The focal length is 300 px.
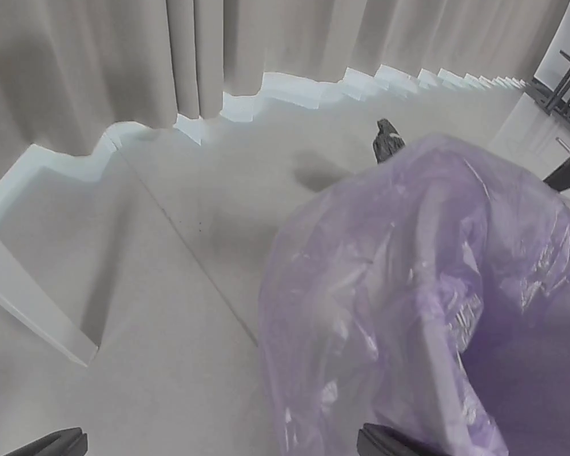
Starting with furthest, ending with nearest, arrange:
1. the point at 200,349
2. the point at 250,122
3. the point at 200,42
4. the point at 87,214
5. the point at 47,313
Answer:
the point at 250,122, the point at 200,42, the point at 87,214, the point at 200,349, the point at 47,313

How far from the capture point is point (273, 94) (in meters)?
0.708

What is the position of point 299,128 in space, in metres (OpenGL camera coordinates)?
(0.035, 0.205, -0.621)

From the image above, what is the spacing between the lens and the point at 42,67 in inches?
11.63

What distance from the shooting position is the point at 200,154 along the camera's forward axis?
503mm

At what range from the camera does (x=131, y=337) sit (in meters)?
0.274

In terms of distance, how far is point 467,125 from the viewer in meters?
0.900

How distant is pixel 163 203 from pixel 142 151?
14.5cm

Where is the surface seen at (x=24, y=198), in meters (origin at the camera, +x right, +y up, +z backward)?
(-0.414, 0.069, -0.367)

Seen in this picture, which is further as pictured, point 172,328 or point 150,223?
point 150,223

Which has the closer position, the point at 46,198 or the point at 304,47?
the point at 46,198

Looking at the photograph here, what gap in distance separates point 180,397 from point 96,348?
0.106 m

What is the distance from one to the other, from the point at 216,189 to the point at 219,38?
0.251 m

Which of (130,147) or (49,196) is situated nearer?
(49,196)

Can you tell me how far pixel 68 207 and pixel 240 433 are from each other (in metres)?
0.397

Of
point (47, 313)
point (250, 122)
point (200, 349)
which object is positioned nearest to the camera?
point (47, 313)

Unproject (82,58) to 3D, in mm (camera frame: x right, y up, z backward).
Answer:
(-276, 268, -348)

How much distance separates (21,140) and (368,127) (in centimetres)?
70.7

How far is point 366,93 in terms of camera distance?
83.8 cm

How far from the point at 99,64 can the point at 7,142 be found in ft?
0.657

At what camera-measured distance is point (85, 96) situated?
0.374 meters

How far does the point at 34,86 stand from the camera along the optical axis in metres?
0.316

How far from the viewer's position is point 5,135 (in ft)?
1.125
